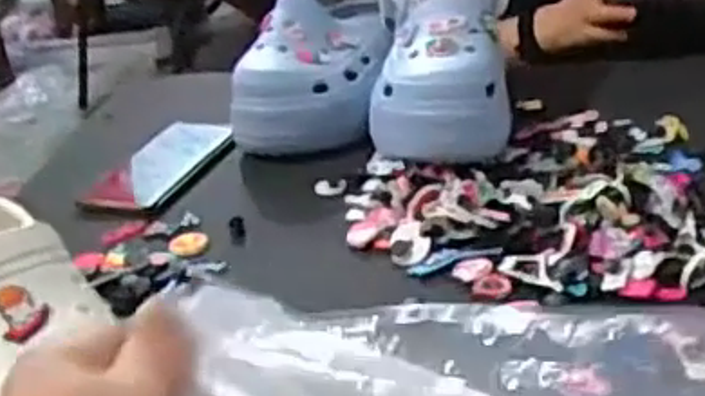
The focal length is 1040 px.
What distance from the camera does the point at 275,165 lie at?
870 millimetres

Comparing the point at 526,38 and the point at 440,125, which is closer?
the point at 440,125

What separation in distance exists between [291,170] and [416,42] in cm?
14.6

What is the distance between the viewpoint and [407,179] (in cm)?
75.9

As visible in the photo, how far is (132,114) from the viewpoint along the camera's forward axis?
1199 mm

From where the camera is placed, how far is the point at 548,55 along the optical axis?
3.617 ft

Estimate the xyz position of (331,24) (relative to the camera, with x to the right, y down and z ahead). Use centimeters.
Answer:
(-1.8, -15.4, 92.1)

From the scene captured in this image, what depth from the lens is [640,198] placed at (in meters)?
0.709

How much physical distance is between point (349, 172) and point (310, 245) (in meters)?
0.107

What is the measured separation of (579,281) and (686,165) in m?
0.160

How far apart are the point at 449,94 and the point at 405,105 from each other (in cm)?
3.4

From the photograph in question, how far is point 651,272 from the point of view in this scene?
0.645 meters

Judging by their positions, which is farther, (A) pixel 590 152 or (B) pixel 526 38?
(B) pixel 526 38

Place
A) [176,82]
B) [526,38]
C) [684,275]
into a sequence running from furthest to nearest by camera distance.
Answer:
[176,82], [526,38], [684,275]

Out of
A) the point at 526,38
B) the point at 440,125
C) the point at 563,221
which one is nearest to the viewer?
the point at 563,221

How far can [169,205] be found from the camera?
83.2 centimetres

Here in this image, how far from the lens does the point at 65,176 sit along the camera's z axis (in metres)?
1.135

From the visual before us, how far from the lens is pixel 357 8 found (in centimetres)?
100.6

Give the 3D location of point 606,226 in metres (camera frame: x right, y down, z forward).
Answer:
(0.170, 0.019, 0.693)

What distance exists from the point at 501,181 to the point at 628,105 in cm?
21.4

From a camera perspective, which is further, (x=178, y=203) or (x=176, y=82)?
(x=176, y=82)

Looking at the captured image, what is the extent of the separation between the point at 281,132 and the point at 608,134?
10.62 inches

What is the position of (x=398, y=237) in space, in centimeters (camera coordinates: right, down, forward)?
(3.2, 2.7, 71.5)
